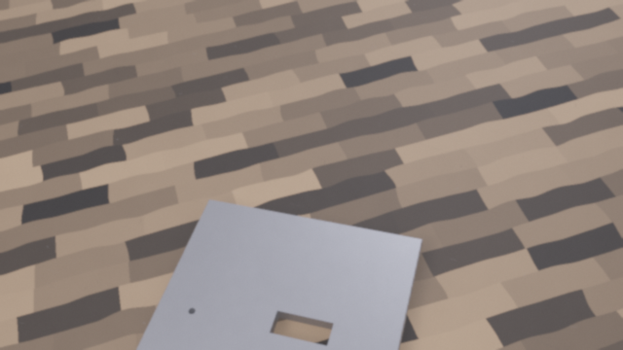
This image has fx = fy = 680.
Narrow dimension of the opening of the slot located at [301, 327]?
1.5 centimetres
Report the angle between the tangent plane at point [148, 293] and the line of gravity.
90 degrees
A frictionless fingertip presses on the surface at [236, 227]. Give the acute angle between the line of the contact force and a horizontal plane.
90 degrees
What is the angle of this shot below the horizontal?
49 degrees
